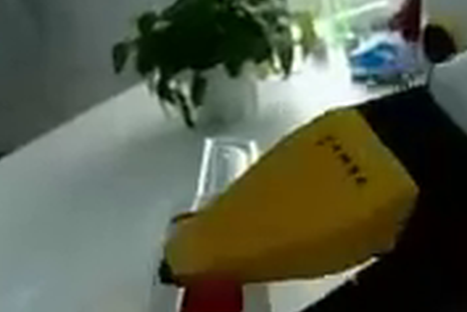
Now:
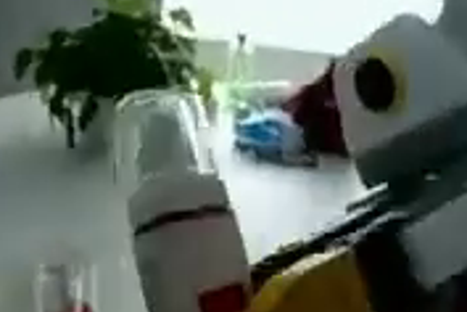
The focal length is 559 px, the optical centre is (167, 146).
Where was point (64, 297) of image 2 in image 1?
hidden
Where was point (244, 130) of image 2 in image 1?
[357, 61]
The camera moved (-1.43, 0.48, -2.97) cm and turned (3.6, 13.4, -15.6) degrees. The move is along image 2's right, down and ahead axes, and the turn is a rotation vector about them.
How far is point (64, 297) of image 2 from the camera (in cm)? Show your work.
Match in image 1: hidden, so can't triangulate
Depth by eye ≈ 33.9 cm
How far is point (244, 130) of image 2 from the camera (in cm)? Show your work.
Match in image 1: (357, 61)
Lens distortion: too large to triangulate
Depth by eye ≈ 125.7 cm
